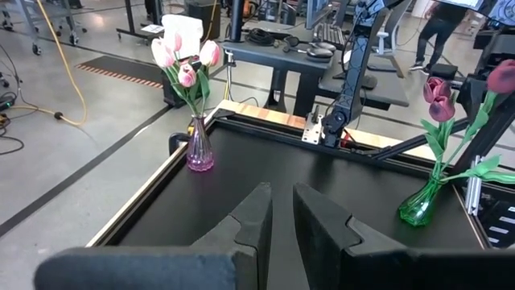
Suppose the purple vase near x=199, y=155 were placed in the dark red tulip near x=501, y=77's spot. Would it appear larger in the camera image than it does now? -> Yes.
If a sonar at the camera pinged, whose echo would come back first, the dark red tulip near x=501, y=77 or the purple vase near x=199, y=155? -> The dark red tulip.
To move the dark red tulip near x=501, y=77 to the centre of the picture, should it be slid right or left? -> Left.
